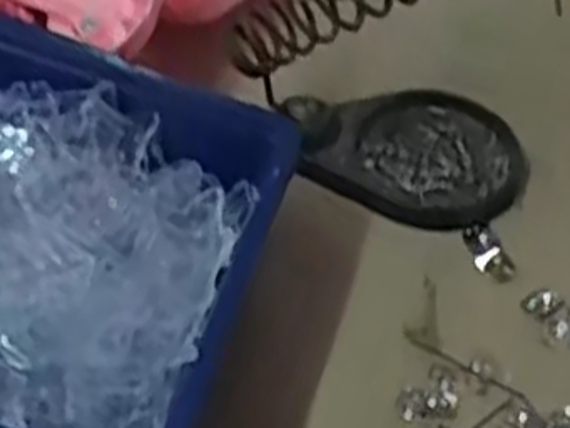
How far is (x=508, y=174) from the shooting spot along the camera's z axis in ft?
1.430

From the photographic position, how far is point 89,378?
325 millimetres

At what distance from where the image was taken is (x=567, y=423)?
36.3 cm

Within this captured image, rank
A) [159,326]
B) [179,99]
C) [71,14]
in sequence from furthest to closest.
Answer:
[71,14], [179,99], [159,326]

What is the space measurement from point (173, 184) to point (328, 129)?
88 millimetres

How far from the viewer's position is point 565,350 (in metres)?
0.387

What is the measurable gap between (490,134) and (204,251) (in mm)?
148

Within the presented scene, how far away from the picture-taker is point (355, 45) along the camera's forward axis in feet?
1.581

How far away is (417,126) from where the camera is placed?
449 mm

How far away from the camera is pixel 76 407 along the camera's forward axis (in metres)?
0.324

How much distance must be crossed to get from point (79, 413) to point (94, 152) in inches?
3.32

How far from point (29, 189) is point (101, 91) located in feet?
0.146

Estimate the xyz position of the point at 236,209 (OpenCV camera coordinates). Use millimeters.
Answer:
(-15, -1, 358)

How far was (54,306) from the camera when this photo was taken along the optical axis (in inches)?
12.98

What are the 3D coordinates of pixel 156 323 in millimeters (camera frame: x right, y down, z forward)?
(-37, 31, 332)

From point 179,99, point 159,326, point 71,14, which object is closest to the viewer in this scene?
point 159,326

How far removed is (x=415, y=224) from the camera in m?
0.420

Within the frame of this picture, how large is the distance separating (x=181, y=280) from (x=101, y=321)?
0.027m

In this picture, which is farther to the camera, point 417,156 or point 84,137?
point 417,156

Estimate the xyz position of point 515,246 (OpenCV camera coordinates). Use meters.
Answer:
(0.083, 0.012, 0.412)

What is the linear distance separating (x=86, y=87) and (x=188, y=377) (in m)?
0.114

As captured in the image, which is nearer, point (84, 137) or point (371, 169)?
point (84, 137)

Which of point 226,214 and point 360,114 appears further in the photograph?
point 360,114
